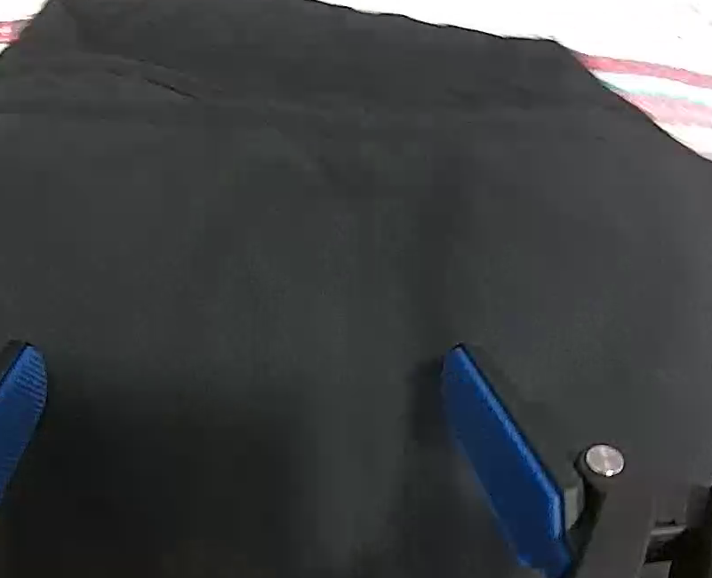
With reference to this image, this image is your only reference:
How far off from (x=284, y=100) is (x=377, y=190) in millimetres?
35

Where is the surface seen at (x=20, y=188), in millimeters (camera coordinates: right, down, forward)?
(-84, -24, 117)

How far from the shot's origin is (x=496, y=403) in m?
0.098

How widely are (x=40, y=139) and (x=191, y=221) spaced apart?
0.047 metres

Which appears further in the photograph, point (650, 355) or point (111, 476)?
point (650, 355)

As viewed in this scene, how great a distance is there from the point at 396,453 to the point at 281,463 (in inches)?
1.02

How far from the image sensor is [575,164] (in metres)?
0.152

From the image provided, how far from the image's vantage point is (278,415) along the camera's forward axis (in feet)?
0.387

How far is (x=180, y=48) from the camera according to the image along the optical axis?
14.0cm

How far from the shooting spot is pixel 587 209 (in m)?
0.149

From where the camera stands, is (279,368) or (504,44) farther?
(504,44)

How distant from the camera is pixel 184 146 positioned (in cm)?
13.0

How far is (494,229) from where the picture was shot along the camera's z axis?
140 millimetres

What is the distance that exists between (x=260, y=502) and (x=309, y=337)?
39mm

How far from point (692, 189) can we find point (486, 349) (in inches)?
4.03

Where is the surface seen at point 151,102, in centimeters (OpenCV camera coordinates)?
(-5.3, -4.9, 13.0)

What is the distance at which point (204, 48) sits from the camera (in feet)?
0.465

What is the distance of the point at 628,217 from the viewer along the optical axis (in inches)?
5.97

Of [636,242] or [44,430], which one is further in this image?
[636,242]

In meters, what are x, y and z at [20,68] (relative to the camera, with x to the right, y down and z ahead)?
(-0.094, -0.062, 0.125)

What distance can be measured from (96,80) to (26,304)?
2.54 inches
